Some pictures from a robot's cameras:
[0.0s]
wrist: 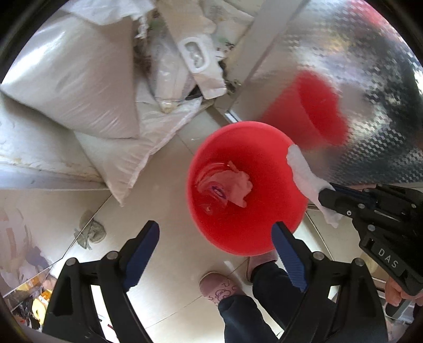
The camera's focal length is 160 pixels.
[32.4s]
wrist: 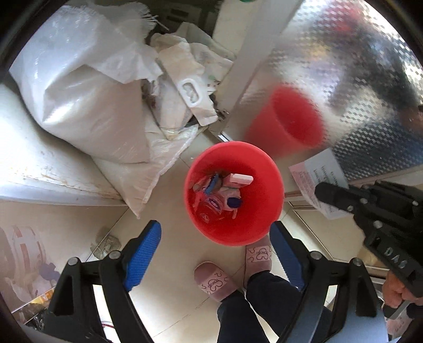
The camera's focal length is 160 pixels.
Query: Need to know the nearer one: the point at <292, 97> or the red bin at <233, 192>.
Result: the point at <292, 97>
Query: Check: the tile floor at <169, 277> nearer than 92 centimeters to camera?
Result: yes
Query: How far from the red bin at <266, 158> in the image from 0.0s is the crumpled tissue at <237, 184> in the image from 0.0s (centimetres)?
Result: 11.7 centimeters
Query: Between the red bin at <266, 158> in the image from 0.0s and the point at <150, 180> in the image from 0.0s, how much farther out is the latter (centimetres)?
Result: 6.3 centimeters
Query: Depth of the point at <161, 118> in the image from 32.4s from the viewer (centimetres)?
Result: 38.5 centimeters
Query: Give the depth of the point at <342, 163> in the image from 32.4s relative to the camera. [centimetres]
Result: 24.2 centimeters
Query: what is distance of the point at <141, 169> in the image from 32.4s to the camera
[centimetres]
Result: 38.0 centimeters
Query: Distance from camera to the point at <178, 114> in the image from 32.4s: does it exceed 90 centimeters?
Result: no
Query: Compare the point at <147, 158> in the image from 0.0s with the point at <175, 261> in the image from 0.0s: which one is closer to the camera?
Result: the point at <147, 158> in the image from 0.0s
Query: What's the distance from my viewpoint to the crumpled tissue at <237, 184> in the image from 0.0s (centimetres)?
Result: 41.5 centimeters
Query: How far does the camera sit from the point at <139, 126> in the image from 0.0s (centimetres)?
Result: 30.2 centimeters
